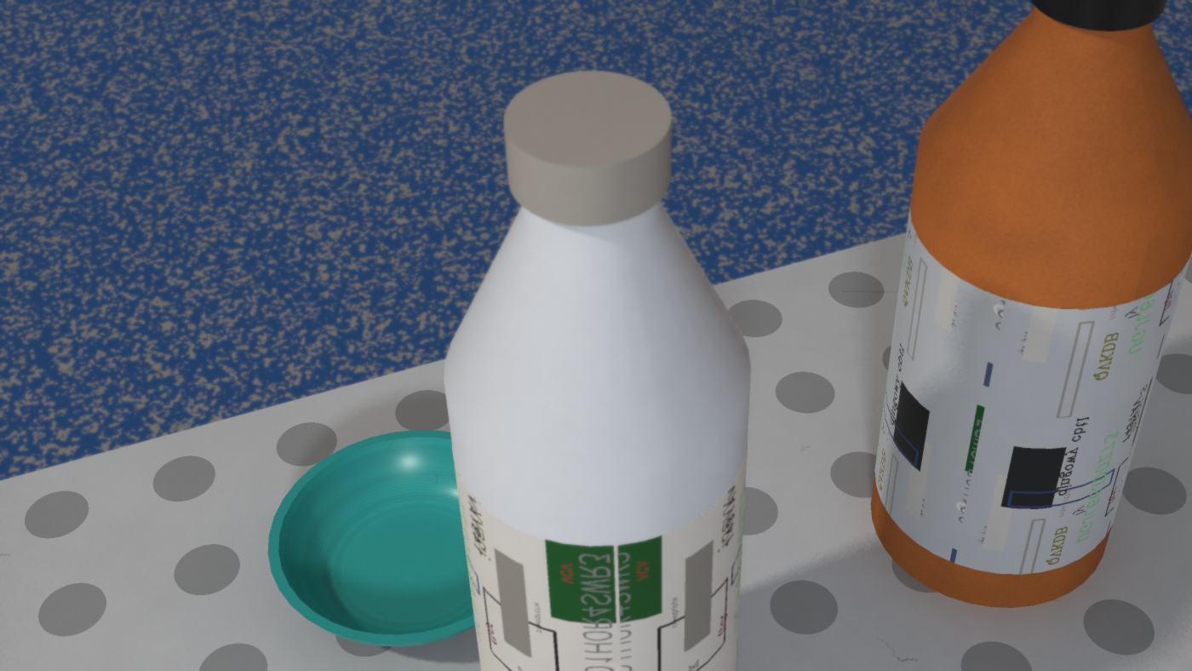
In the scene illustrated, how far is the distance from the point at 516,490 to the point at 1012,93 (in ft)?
0.488

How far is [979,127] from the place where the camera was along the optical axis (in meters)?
0.367

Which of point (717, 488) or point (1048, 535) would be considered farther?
point (1048, 535)

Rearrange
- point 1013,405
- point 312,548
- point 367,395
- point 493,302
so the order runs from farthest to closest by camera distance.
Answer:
1. point 367,395
2. point 312,548
3. point 1013,405
4. point 493,302

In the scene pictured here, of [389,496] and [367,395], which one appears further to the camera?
[367,395]

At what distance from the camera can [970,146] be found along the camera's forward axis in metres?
0.369

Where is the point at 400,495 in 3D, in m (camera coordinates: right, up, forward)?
(-0.059, -0.048, 0.477)

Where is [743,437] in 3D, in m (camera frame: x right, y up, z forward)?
(0.030, -0.021, 0.323)

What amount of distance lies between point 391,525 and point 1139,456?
23.0 cm

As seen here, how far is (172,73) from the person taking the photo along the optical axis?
88.85 inches

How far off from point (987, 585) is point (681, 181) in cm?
161.4

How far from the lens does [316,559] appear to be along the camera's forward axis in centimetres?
45.8

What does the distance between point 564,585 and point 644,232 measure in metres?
0.079

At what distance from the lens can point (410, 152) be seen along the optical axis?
209.8cm

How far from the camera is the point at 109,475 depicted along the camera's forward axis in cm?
49.5

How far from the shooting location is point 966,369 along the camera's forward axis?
39.5 centimetres

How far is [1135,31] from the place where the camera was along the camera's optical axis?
347 mm

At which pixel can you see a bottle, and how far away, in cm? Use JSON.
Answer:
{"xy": [598, 404], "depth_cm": 29.5}
